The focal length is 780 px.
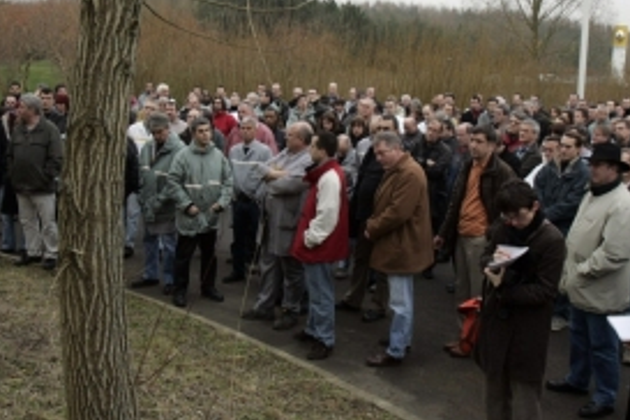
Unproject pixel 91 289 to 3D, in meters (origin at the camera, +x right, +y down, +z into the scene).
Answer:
(-0.76, 0.27, 2.63)

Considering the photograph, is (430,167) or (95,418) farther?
(430,167)

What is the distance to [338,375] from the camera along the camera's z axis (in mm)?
6376

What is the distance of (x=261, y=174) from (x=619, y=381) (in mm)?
4027

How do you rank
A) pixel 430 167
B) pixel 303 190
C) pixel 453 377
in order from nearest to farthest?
pixel 453 377
pixel 303 190
pixel 430 167

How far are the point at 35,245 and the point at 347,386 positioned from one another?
4.36 m

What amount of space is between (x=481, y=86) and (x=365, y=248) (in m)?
17.3

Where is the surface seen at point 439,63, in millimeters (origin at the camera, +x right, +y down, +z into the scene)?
(3860, -4585, 24322)

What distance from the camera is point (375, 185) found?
8.23 metres

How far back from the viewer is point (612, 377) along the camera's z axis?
588 cm

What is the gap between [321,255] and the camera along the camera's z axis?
678 centimetres

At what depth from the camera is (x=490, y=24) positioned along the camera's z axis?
2852 centimetres

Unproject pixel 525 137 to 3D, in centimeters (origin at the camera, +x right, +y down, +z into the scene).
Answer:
(247, -87, 934)

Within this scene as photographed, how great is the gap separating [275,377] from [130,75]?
12.7 feet

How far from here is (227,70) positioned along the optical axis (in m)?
22.3

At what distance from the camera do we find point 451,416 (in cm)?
569

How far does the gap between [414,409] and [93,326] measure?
3609 millimetres

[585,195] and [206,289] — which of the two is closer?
[585,195]

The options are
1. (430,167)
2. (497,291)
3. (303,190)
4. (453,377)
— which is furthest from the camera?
(430,167)

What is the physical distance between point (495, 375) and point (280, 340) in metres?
2.74

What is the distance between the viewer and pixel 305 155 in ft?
24.9

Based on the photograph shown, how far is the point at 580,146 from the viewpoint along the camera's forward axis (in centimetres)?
760
